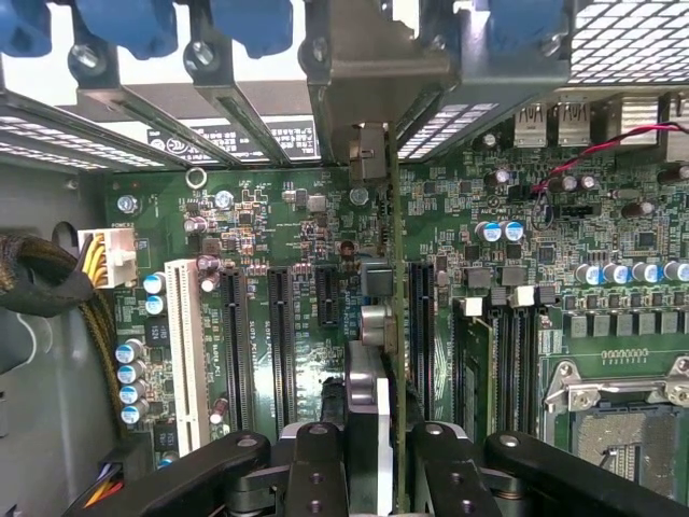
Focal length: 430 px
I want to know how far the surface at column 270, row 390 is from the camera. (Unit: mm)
Its depth is about 190 mm.

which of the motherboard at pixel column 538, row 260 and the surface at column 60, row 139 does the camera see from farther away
The farther one is the motherboard at pixel column 538, row 260.

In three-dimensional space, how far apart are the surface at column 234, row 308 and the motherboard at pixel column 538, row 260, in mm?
Somewhere around 137 mm.

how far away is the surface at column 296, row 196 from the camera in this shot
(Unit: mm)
Roughly 184 mm from the viewpoint.

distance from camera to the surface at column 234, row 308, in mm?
Somewhere near 185 mm.

